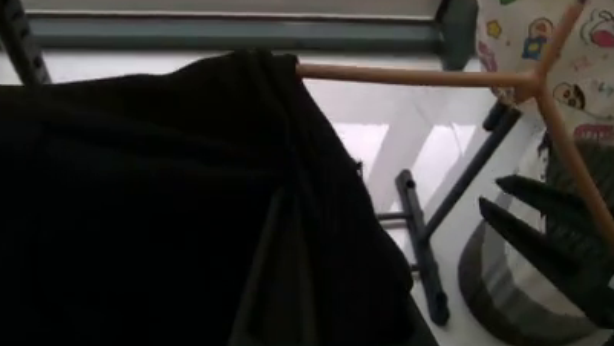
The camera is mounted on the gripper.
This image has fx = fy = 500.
Query: Between point (529, 46) and point (495, 282), which is at greater depth?
Result: point (495, 282)
Query: Work out how far point (357, 138) is from the camera's viewpoint.
Result: 134.8 centimetres
Query: Depth estimate for point (2, 57), please.
Result: 130.0 centimetres
Query: From where the camera sits, does point (530, 342) lie nearer than point (394, 110)? Yes or no?
Result: yes
Query: Calculate the distance from point (529, 46) to point (608, 117).
Result: 12.8 centimetres
Query: Estimate depth: point (608, 117).
Result: 62.9 centimetres
Query: How far off is point (357, 138) from point (394, 110)?
Result: 15.0 centimetres
